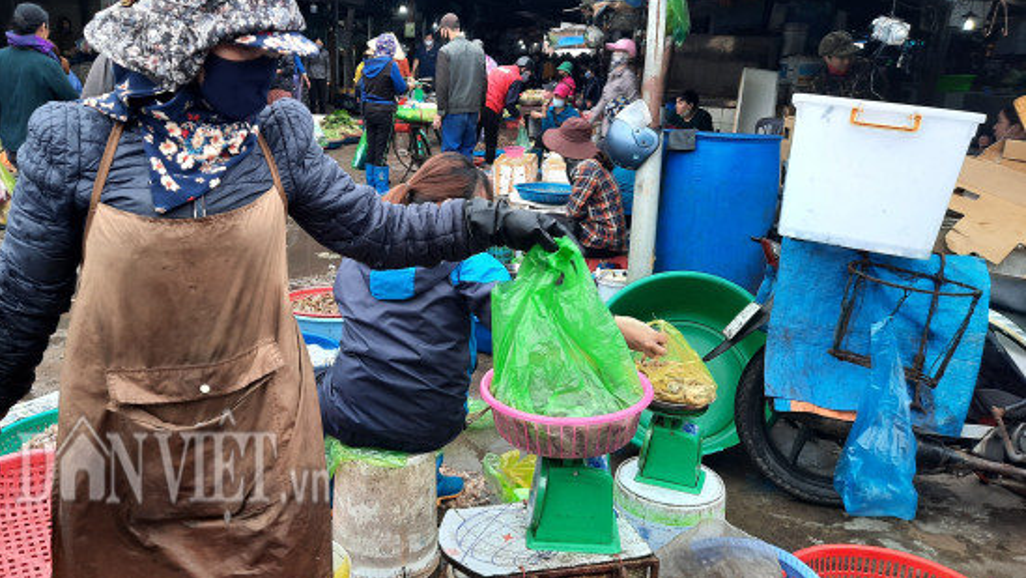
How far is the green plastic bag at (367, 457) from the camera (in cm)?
294.3
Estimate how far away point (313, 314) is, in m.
4.359
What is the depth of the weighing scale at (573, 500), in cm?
241.2
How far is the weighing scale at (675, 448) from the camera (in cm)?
302.3
